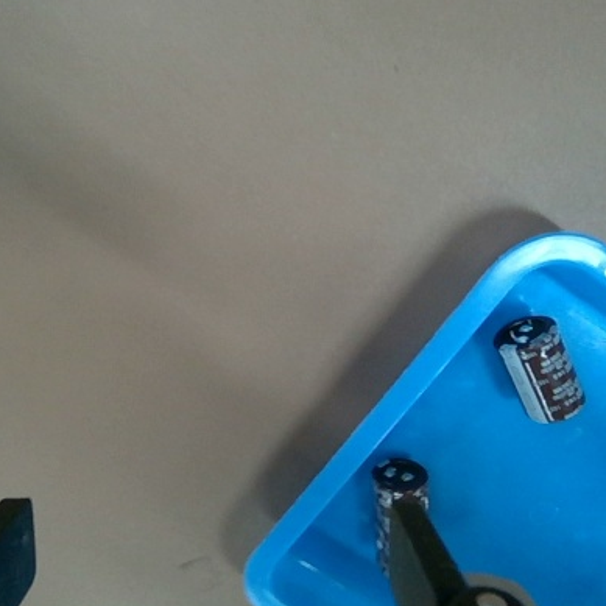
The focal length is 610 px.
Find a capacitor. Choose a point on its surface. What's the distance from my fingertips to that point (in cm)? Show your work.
Where the fingertips would meet: pixel (211, 534), depth ≈ 16.4 cm
Capacitor: pixel (530, 341), depth ≈ 28.0 cm
Ahead = object depth - fingertip depth = 28.0 - 16.4 = 11.6 cm
Right of the fingertips ≈ 14.1 cm
Down from the fingertips ≈ -4.5 cm
Total distance = √(ahead² + right² + down²) = √(11.6² + 14.1² + (-4.5)²) = 18.8 cm
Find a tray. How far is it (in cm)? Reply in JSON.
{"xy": [603, 510], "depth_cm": 34.4}
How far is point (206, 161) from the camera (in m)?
0.287
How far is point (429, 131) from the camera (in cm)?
28.0
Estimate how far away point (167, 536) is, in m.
0.360
